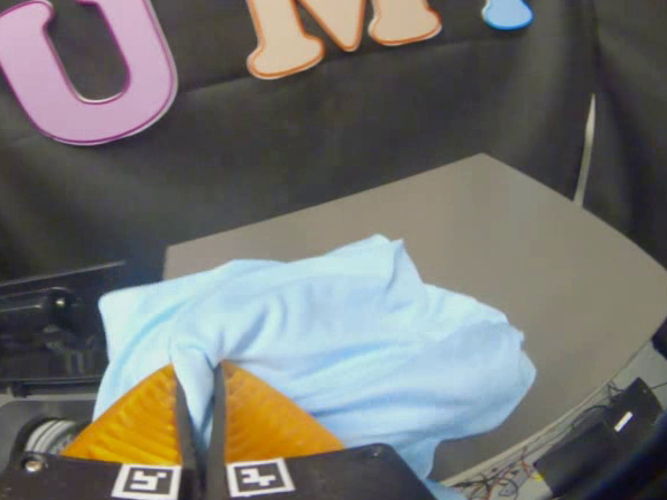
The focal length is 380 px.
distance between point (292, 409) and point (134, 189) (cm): 54.3
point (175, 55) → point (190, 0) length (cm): 9.6
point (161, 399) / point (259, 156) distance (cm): 50.9
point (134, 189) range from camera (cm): 52.9
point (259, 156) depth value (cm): 55.8
